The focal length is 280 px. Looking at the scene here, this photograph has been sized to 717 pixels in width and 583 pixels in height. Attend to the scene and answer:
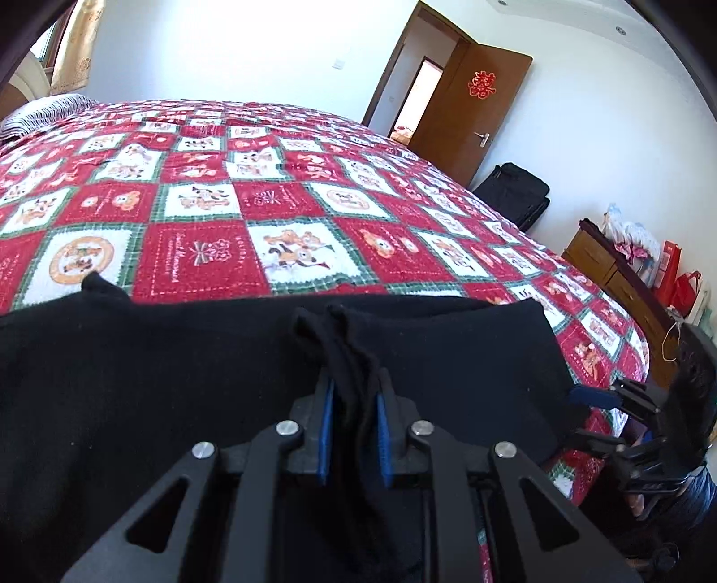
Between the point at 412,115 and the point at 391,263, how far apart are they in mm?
4763

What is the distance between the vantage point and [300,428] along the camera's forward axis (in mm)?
74

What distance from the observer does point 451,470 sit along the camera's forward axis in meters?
0.056

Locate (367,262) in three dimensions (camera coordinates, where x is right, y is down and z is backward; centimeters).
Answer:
(1.4, -3.5, -22.1)

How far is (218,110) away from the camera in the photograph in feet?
2.052

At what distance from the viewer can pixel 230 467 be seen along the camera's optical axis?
6.0 cm

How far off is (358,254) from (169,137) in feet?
1.394

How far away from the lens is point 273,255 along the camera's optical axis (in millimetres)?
192

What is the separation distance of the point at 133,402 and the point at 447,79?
3376 mm

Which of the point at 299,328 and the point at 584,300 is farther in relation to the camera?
the point at 584,300

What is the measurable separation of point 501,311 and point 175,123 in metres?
0.661

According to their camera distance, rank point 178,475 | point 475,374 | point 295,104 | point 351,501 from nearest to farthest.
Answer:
1. point 178,475
2. point 351,501
3. point 475,374
4. point 295,104

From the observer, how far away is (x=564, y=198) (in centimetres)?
156.4

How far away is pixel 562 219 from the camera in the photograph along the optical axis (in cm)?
161.6

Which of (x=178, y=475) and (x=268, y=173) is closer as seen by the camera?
(x=178, y=475)

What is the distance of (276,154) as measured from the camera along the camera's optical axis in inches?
15.05

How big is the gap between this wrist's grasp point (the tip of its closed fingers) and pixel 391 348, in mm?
27

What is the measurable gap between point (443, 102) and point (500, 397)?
3.156m

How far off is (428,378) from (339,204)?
222 millimetres

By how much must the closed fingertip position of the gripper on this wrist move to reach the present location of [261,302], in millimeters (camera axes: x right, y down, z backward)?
(-44, -37, -1)

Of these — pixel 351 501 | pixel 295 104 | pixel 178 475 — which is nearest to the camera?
pixel 178 475

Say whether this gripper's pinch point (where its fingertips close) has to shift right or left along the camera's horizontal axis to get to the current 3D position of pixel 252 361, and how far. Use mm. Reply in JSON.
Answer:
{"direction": "left", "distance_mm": 41}

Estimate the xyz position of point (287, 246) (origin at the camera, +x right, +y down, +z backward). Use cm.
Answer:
(-4.9, -4.6, -20.5)

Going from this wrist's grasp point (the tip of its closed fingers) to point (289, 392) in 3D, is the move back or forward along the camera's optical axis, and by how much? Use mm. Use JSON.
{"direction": "back", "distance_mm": 22}

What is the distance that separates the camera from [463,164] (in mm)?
2216

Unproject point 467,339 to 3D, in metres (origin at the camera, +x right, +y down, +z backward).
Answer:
(0.076, 0.021, -0.168)

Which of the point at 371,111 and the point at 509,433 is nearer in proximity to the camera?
the point at 509,433
